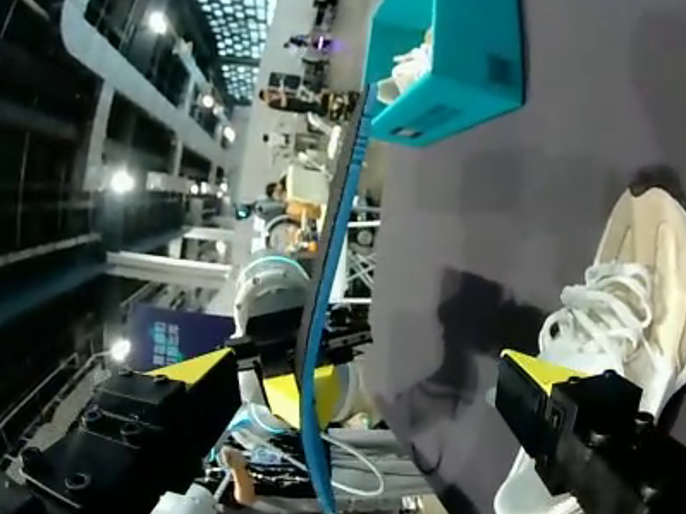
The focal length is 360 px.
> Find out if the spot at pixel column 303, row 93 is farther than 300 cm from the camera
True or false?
True
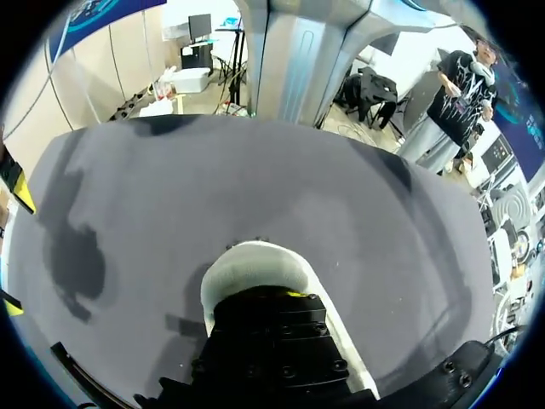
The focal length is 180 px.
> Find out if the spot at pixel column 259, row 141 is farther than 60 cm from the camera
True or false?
False
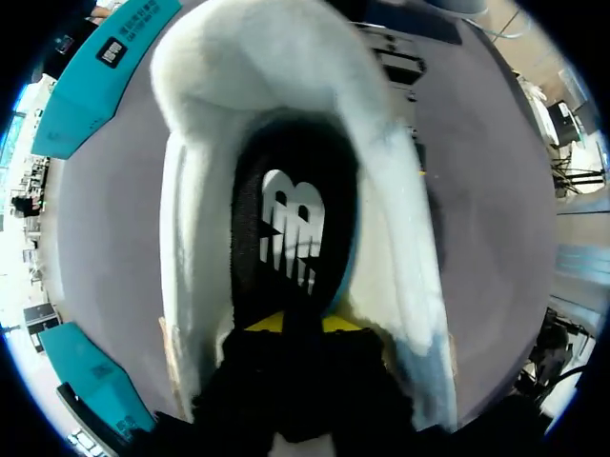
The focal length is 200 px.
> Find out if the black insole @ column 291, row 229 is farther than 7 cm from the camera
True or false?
True
